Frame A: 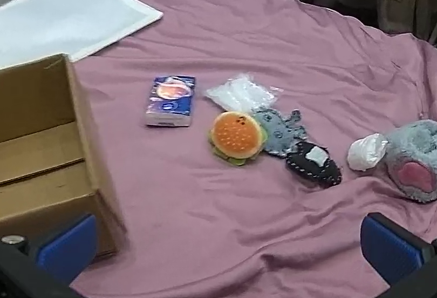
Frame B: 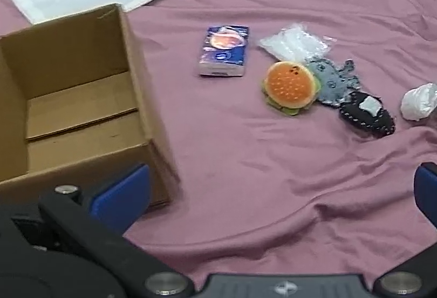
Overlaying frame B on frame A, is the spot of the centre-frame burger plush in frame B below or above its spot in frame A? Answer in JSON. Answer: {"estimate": "above"}
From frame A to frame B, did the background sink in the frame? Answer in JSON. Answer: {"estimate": "no"}
